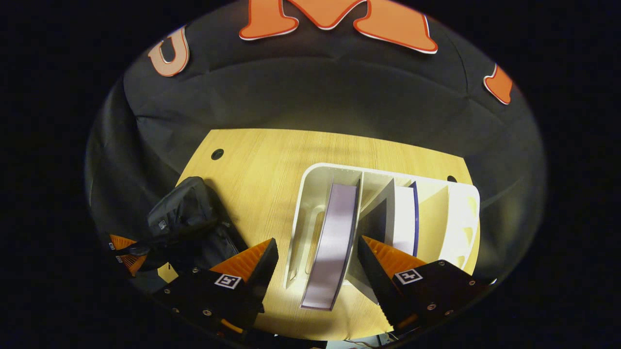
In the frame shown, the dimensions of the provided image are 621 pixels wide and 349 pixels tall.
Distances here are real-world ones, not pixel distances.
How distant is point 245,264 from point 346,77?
36.7 cm

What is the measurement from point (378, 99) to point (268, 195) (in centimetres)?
37.8

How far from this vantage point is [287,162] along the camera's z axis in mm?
443

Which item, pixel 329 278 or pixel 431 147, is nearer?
pixel 329 278

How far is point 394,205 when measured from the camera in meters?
0.137

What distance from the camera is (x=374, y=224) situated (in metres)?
0.186

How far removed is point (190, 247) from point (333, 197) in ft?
1.168

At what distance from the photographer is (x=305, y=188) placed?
0.779ft

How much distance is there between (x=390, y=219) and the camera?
13.9cm

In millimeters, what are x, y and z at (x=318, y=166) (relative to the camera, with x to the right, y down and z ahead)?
(10, -19, 218)

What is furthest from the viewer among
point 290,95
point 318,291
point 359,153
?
point 359,153

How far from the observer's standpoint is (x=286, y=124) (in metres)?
0.481

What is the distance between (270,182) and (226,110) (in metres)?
0.330

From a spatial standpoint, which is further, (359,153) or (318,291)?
(359,153)

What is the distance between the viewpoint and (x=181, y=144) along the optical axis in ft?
1.954

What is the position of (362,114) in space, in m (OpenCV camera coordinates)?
(0.132, -0.190, 0.357)

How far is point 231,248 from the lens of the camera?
0.268 metres

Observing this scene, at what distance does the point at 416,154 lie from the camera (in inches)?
16.91

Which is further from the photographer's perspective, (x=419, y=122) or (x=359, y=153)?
(x=359, y=153)

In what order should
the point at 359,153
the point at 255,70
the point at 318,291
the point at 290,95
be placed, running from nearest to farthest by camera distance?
1. the point at 318,291
2. the point at 255,70
3. the point at 290,95
4. the point at 359,153

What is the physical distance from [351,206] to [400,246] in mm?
71

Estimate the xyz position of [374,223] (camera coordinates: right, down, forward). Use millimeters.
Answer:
(82, 65, 184)

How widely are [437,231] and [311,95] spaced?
1.383 ft
